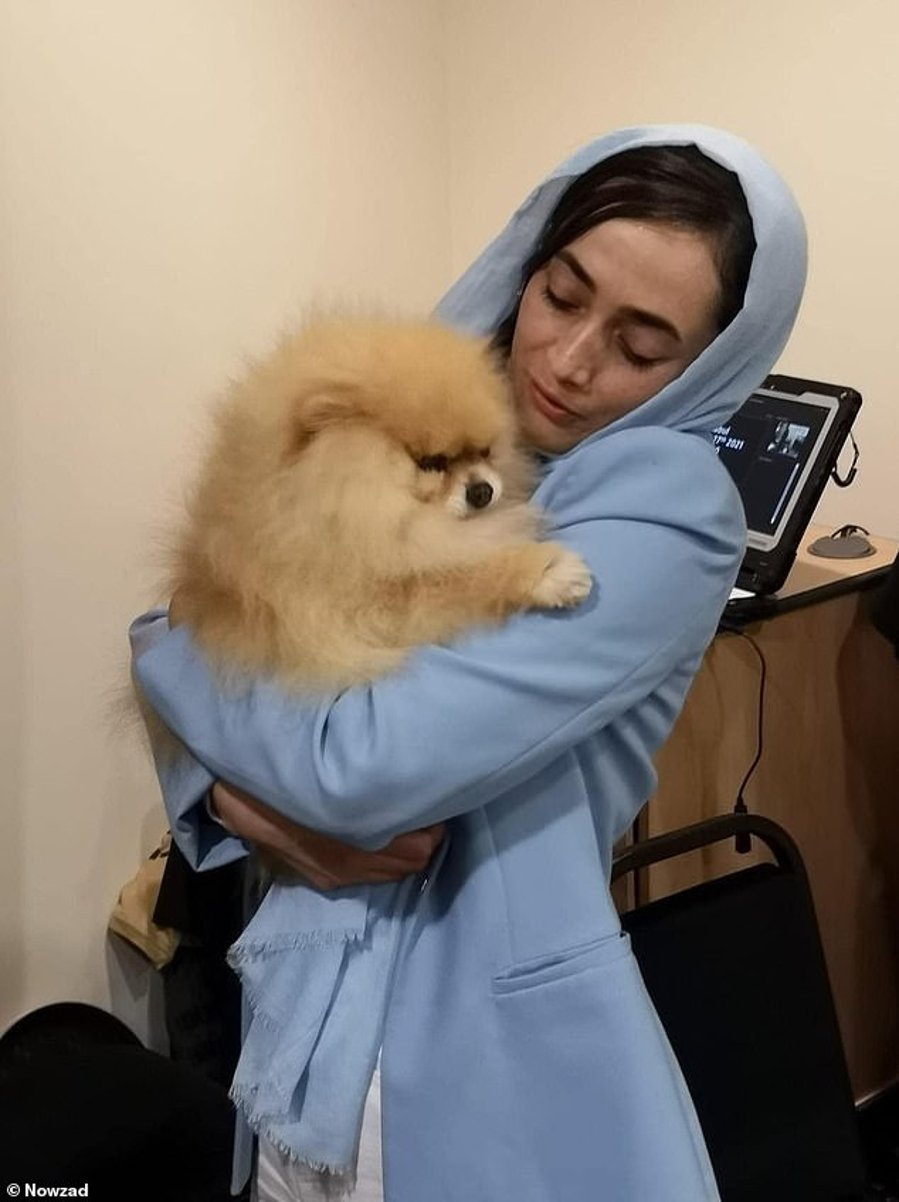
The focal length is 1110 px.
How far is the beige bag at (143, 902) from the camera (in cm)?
201.0
